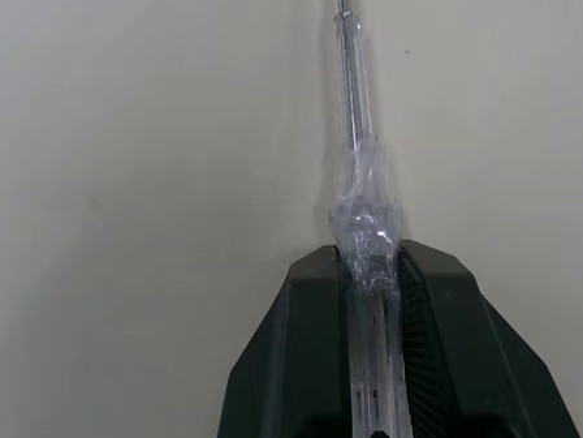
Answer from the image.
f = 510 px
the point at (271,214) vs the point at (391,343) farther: The point at (271,214).
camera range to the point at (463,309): 3 in.
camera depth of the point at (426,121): 4 in.
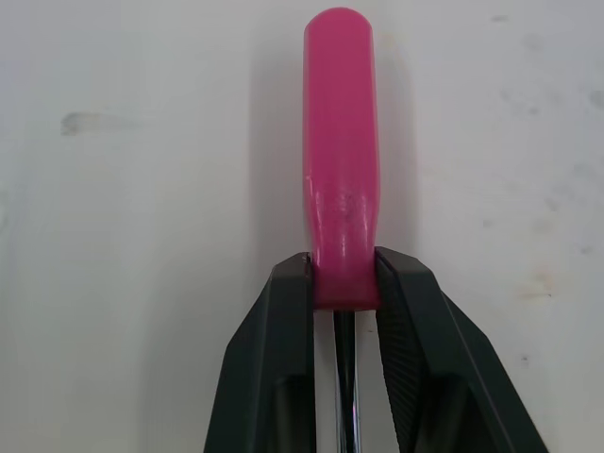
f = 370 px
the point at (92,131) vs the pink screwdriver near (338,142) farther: The point at (92,131).
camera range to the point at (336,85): 4 in.
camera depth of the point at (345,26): 4 in.
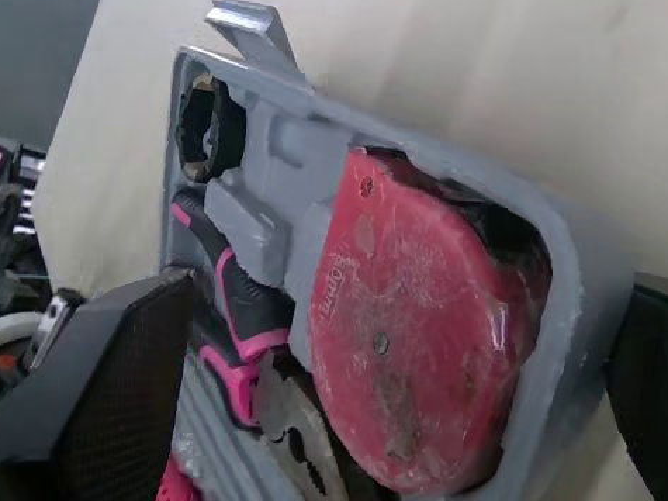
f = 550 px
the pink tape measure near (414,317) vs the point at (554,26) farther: The point at (554,26).
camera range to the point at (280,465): 6 in.
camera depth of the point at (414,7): 7 in.
